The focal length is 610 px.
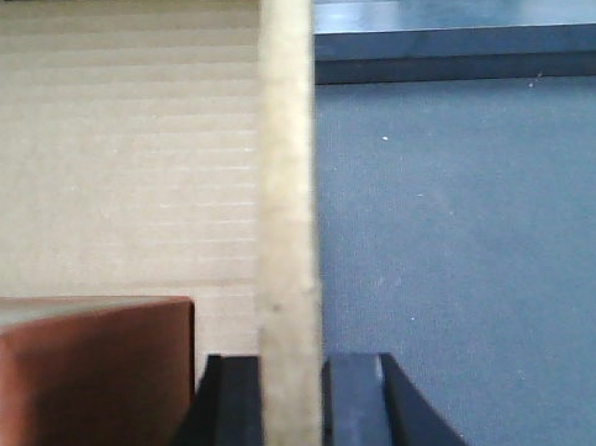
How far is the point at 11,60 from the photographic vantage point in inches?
11.08

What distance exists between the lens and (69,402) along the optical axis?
0.128m

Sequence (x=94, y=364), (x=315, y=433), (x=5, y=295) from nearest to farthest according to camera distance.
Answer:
(x=315, y=433)
(x=94, y=364)
(x=5, y=295)

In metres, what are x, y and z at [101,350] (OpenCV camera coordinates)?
(-0.046, 0.030, 0.142)

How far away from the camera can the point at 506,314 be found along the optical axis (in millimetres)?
528

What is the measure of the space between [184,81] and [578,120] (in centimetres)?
51.4

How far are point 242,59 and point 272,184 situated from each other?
8.20 inches

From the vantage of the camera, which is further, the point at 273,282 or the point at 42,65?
the point at 42,65

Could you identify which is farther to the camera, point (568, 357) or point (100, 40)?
point (568, 357)

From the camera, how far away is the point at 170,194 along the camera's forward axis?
0.274 meters

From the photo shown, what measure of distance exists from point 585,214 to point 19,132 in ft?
1.668

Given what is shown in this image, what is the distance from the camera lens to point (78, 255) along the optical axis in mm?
269

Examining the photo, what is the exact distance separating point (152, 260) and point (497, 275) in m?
0.374

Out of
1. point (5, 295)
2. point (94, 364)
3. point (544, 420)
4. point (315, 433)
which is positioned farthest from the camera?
point (544, 420)

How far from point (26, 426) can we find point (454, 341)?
44.8cm

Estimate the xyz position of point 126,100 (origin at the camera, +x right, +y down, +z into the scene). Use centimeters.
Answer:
(-7.8, -5.6, 28.0)

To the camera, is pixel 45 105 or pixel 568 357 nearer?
pixel 45 105

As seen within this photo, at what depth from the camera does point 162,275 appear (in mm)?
266

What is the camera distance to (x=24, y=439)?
0.111 metres

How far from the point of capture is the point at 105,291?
265 mm

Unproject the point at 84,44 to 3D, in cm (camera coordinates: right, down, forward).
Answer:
(-9.7, -8.1, 28.1)

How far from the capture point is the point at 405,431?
0.086 m

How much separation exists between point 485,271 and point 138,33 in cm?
38.7
